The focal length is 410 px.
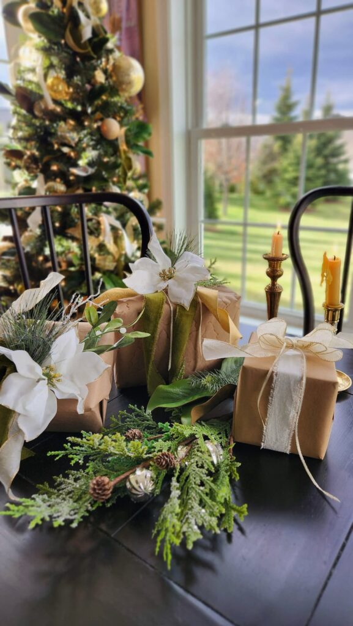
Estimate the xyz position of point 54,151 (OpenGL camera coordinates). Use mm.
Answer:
(-548, 725, -1820)

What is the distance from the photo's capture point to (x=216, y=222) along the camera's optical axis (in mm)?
2357

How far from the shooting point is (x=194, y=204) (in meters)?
2.39

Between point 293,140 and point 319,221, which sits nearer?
point 293,140

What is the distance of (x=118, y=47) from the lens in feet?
6.81

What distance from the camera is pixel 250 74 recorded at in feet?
6.85

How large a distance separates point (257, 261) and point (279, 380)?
2301 mm

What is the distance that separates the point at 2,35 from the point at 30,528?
251 centimetres

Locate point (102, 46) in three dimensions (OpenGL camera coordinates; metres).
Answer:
(-0.32, 1.14, -1.74)

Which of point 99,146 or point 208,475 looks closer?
point 208,475

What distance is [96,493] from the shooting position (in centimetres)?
47

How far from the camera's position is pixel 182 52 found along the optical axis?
2123 mm

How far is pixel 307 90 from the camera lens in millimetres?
1931

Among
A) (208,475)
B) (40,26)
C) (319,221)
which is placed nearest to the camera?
(208,475)

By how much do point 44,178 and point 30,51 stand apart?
1.71 ft

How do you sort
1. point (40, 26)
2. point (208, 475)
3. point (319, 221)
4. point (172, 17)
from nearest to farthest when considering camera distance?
point (208, 475) < point (40, 26) < point (172, 17) < point (319, 221)

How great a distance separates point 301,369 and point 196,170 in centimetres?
200

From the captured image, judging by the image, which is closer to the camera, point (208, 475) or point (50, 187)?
point (208, 475)

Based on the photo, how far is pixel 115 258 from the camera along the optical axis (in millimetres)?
1946

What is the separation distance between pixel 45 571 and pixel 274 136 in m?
2.11

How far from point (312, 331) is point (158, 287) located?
0.25 m

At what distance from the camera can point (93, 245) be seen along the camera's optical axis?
190cm

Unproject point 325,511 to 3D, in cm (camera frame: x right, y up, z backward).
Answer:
(18, -24, -48)
